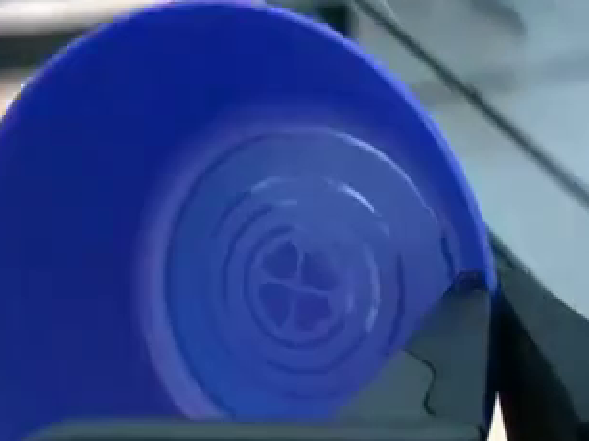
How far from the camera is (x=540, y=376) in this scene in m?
0.07

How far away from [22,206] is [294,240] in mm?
59

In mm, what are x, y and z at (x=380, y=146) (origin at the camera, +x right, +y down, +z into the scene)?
(20, -17, 143)

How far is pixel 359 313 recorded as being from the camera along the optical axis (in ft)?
0.49

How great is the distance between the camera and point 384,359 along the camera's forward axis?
5.88 inches

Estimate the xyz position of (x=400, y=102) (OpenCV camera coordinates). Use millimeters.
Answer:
(20, -23, 116)

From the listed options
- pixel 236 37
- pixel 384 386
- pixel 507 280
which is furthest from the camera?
pixel 236 37

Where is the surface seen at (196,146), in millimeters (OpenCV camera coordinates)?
(-22, -18, 154)

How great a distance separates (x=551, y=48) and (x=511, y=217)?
1.36 meters

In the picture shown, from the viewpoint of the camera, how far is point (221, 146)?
0.506 feet

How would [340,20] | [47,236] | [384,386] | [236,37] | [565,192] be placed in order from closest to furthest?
[384,386] → [236,37] → [47,236] → [340,20] → [565,192]

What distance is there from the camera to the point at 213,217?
0.523 feet

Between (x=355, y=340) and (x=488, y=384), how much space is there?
0.276ft

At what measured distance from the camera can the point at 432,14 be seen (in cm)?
302.7

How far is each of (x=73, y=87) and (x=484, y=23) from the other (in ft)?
10.31

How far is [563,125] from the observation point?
7.366 feet

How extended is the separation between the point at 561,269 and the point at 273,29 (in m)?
1.71

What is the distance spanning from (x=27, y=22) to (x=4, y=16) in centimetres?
2.6

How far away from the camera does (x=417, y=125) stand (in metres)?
0.12

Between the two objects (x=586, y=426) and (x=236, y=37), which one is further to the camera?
(x=236, y=37)

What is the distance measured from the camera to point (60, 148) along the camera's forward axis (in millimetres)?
145

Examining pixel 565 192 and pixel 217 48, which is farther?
pixel 565 192

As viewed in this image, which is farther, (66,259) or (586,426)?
(66,259)
